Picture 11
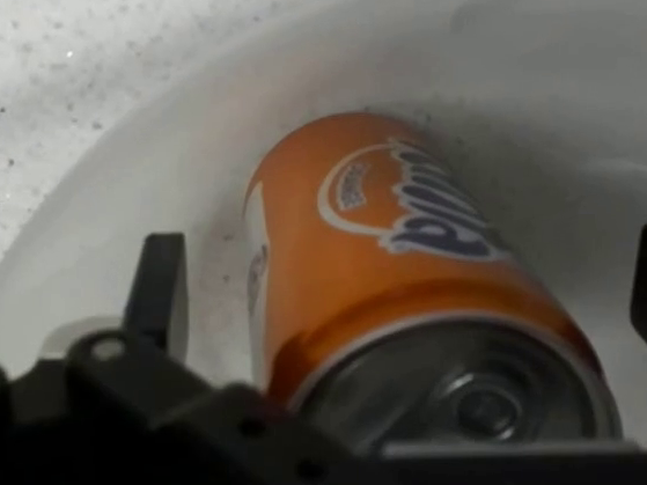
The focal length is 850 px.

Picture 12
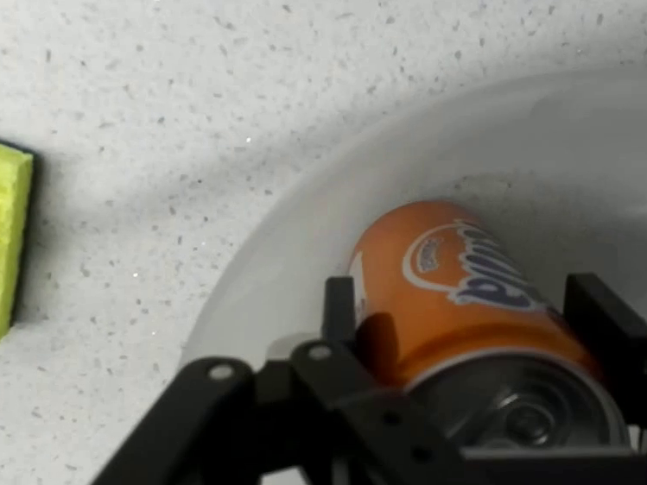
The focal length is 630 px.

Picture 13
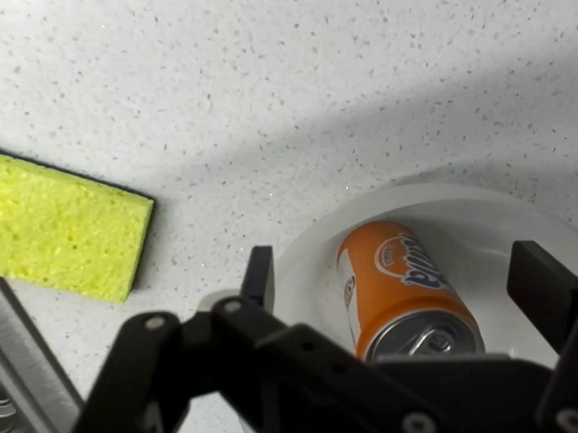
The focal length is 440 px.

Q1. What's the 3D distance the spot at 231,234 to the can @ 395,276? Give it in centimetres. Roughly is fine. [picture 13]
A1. 12

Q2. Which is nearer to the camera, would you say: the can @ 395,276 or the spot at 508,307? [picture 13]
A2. can @ 395,276

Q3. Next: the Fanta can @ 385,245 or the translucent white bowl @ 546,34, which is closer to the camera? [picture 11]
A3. Fanta can

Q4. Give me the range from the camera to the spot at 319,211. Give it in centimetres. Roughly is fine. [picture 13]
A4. 28

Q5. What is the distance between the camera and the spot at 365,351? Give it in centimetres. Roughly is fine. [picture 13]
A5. 18

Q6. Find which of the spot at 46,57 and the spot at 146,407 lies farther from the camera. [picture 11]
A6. spot at 46,57

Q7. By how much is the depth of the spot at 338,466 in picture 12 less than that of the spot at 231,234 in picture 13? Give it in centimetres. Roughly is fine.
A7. 18

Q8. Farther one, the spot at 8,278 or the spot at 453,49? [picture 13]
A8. spot at 8,278

